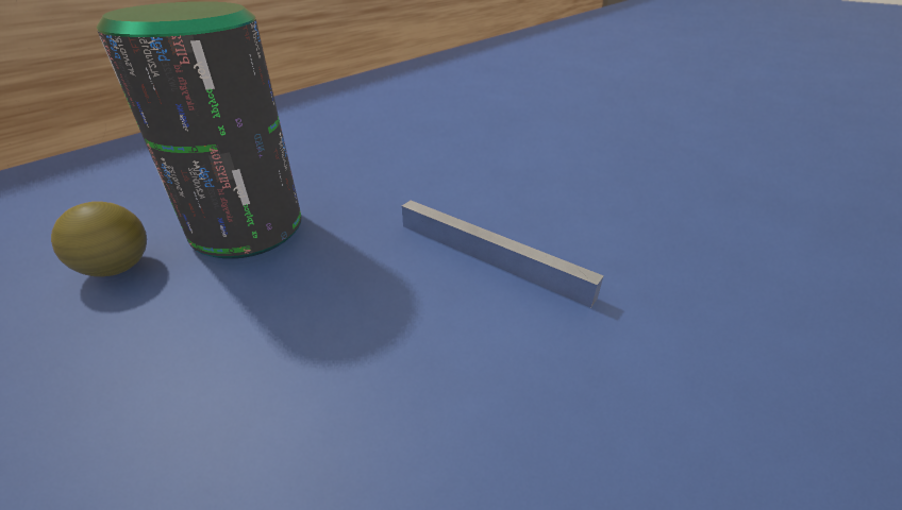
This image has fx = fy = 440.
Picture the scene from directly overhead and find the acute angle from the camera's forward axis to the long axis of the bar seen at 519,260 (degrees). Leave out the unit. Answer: 54
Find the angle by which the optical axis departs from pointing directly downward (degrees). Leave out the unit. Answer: 53
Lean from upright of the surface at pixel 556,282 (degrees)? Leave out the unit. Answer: 0
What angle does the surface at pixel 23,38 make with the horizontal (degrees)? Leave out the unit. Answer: 90
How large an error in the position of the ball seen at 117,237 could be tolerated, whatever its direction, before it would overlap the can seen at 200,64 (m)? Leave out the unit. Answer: 0.017
